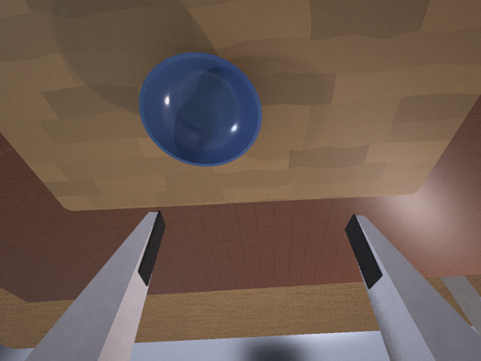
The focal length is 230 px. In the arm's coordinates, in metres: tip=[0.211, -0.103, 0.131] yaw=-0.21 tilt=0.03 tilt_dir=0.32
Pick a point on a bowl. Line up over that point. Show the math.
Bowl: pixel (200, 109)
Going straight down, the gripper lands at: (247, 121)
Error right in the picture ~ -0.042 m
Error up in the picture ~ 0.006 m
Picture right, in the arm's axes = (cos(yaw), sin(yaw)) = (cos(-0.21), sin(-0.21)) = (0.978, -0.208)
Picture up, in the arm's axes = (-sin(yaw), cos(yaw)) = (0.208, 0.978)
Move = error right * picture right + error up * picture up = -0.042 * (0.978, -0.208) + 0.006 * (0.208, 0.978) = (-0.040, 0.015) m
Target = tip + move = (0.211, -0.103) + (-0.040, 0.015) = (0.171, -0.088) m
Distance to move = sqrt((-0.040)**2 + 0.015**2) = 0.043 m
Lined up before moving (within 0.02 m)? 0.043 >= 0.02, so no
